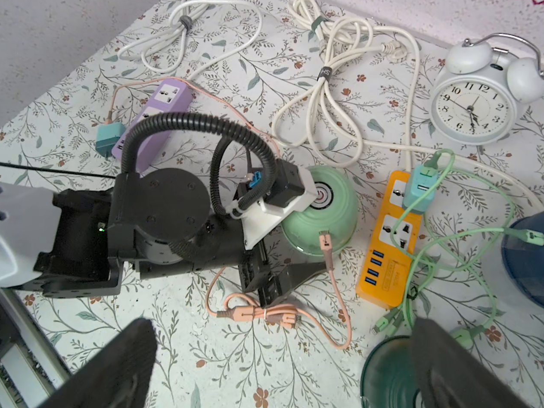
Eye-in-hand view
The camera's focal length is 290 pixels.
Operator: Direction in the image for moving the mint green grinder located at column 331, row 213 to the orange power strip? Answer up or down.
Robot: down
Operator: For the gripper to distance itself from the mint green grinder, does it need to move left or right?
Robot: left
Operator: Is the orange power strip hovering to the left of the claw?
Robot: No
